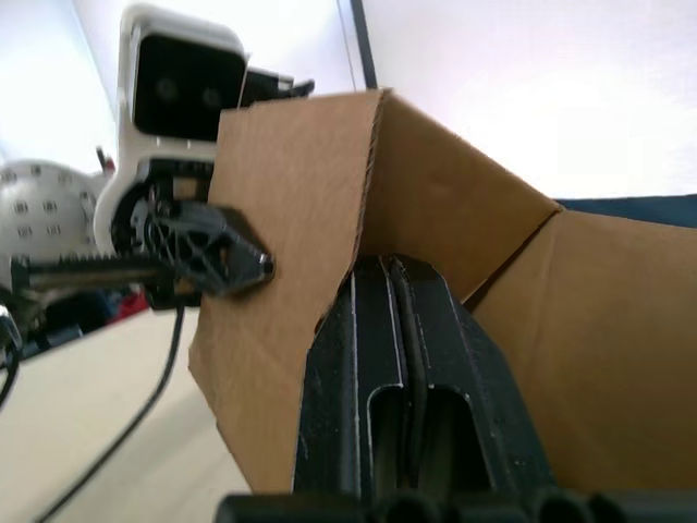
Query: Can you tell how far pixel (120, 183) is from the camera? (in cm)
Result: 17.5 centimetres
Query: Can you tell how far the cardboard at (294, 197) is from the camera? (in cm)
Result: 10.0 centimetres
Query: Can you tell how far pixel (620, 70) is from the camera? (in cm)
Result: 61.9 centimetres
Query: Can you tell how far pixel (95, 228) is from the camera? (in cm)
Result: 17.8 centimetres
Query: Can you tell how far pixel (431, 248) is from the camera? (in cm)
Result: 10.4 centimetres
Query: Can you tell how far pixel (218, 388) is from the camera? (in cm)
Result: 13.8 centimetres
